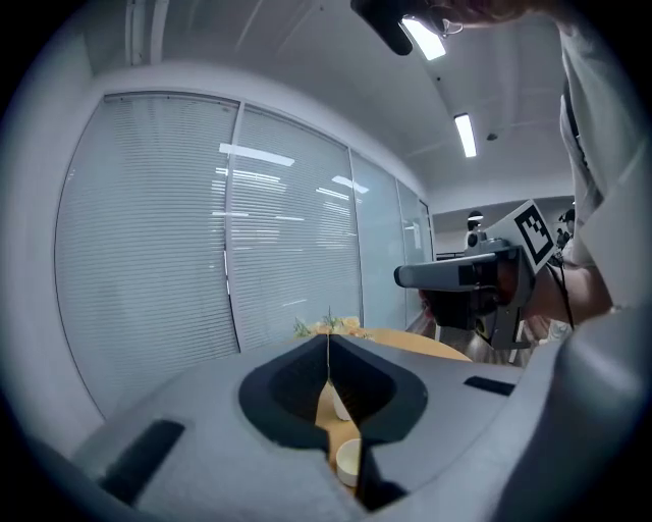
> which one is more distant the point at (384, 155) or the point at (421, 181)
The point at (421, 181)
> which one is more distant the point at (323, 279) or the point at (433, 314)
The point at (323, 279)
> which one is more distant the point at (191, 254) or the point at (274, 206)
The point at (274, 206)
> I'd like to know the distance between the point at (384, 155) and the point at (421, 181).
Approx. 169.4 centimetres
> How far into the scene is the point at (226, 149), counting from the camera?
Approx. 71.6 centimetres
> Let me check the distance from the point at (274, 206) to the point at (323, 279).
Approx. 62.3 centimetres
